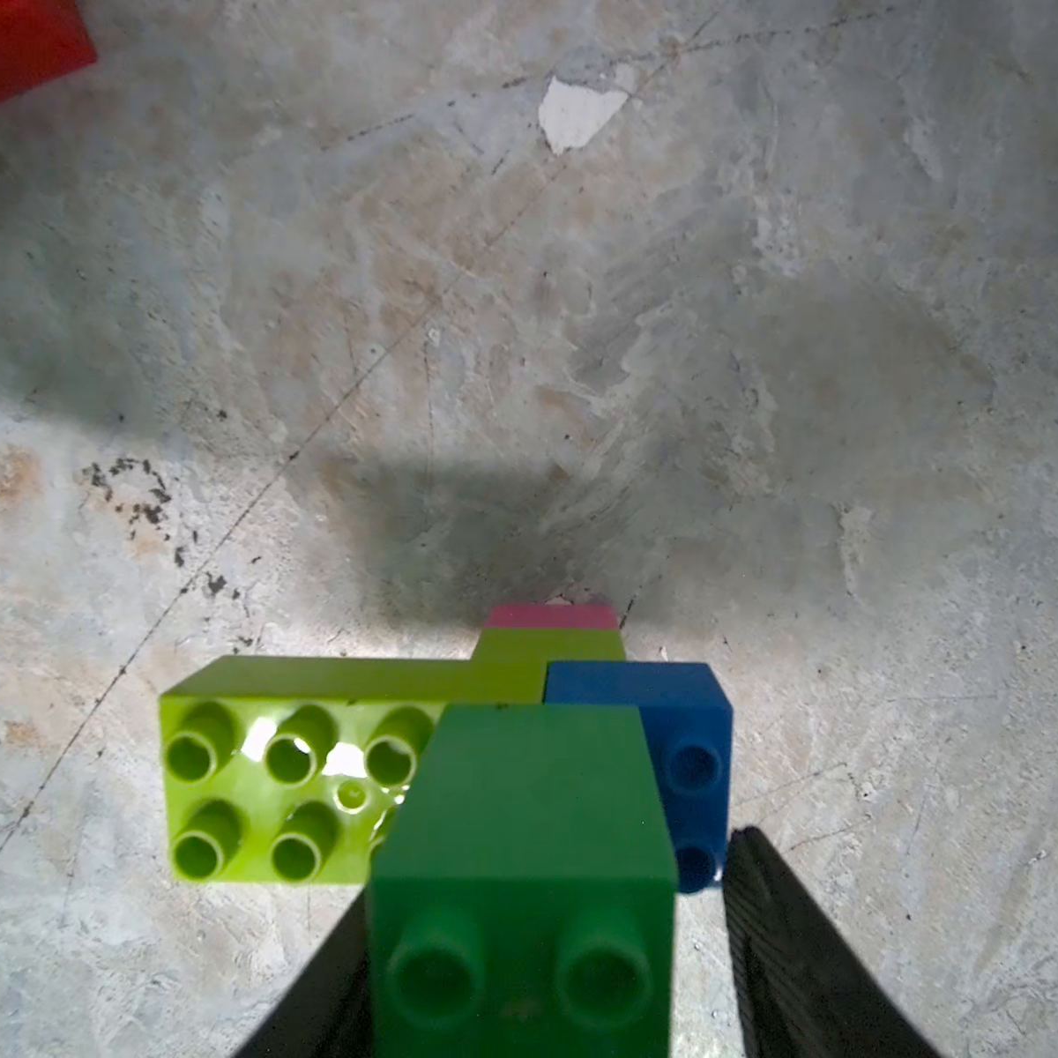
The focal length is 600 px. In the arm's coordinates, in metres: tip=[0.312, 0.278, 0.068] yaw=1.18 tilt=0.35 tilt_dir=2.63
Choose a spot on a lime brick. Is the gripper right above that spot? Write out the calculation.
Lime brick: at (296, 778)
Where the gripper would land: (563, 698)
Offset right in the image ≈ -0.046 m
Offset up in the image ≈ 0.010 m, ignoring height (the point only appears below the landing spot because of the viewpoint)
Image right, in the arm's axes = (cos(yaw), sin(yaw)) = (cos(1.18), sin(1.18)) = (0.381, 0.925)
Image up, in the arm's axes = (-sin(yaw), cos(yaw)) = (-0.925, 0.381)
Move = offset right * image right + offset up * image up = -0.046 * (0.381, 0.925) + 0.010 * (-0.925, 0.381) = (-0.027, -0.039) m
New position = tip + move = (0.312, 0.278) + (-0.027, -0.039) = (0.285, 0.239) m
Length of the move = sqrt((-0.027)^2 + (-0.039)^2) = 0.047 m
Lined up (within 0.02 m)? 0.047 >= 0.02, so no
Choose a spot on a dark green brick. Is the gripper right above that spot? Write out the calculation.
Dark green brick: at (523, 869)
Where the gripper would land: (563, 698)
Offset right in the image ≈ -0.007 m
Offset up in the image ≈ 0.023 m, ignoring height (the point only appears below the landing spot because of the viewpoint)
Image right, in the arm's axes = (cos(yaw), sin(yaw)) = (cos(1.18), sin(1.18)) = (0.381, 0.925)
Image up, in the arm's axes = (-sin(yaw), cos(yaw)) = (-0.925, 0.381)
Move = offset right * image right + offset up * image up = -0.007 * (0.381, 0.925) + 0.023 * (-0.925, 0.381) = (-0.024, 0.002) m
New position = tip + move = (0.312, 0.278) + (-0.024, 0.002) = (0.288, 0.280) m
Length of the move = sqrt((-0.024)^2 + 0.002^2) = 0.024 m
Lined up (within 0.02 m)? 0.024 >= 0.02, so no
